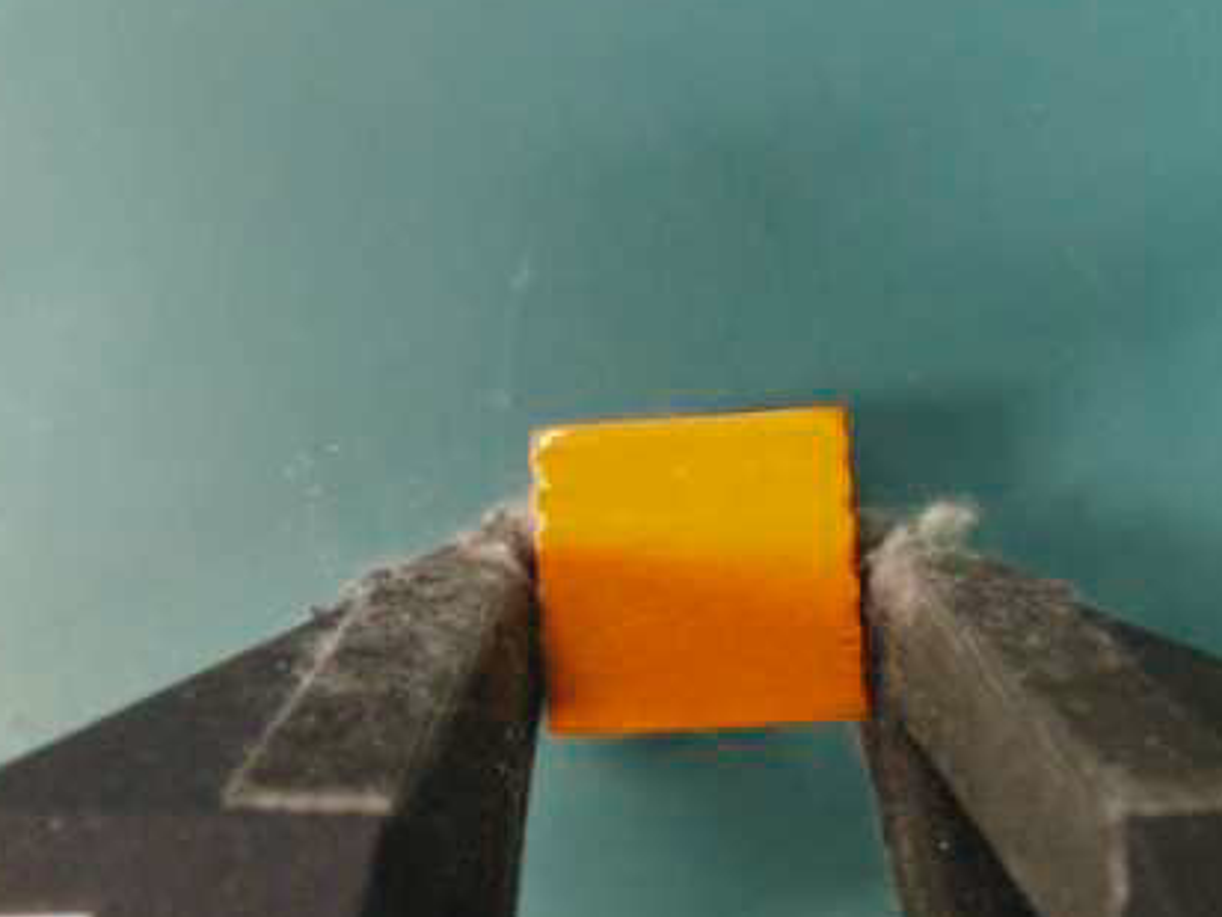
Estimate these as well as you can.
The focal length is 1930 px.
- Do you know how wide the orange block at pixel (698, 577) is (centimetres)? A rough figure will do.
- 2cm
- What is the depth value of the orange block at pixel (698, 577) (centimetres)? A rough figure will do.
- 14cm
